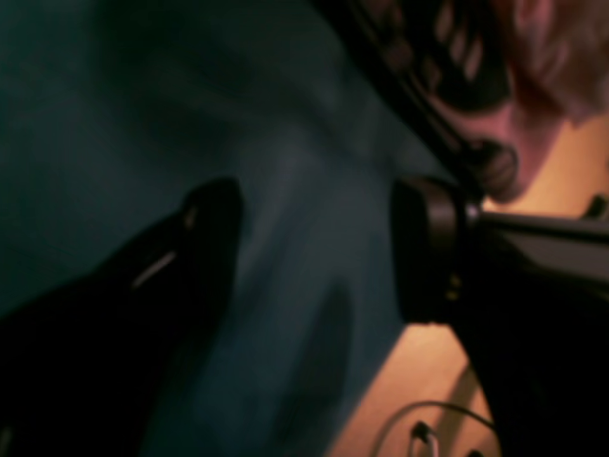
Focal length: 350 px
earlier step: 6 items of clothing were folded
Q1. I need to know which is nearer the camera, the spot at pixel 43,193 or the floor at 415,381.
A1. spot at pixel 43,193

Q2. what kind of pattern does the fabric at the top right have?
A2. it has black patches or bands against pink.

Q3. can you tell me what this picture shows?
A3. a blurry close-up of a dark teal surface with two dark gripper fingers in front of it, some pink and black fabric at the top right, and a tan area with a thin cable below.

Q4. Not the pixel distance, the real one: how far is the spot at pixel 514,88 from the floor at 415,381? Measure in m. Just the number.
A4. 0.139

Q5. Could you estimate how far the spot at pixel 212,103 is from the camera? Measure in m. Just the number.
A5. 0.102

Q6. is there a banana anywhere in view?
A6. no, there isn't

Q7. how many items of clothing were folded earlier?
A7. 6 items

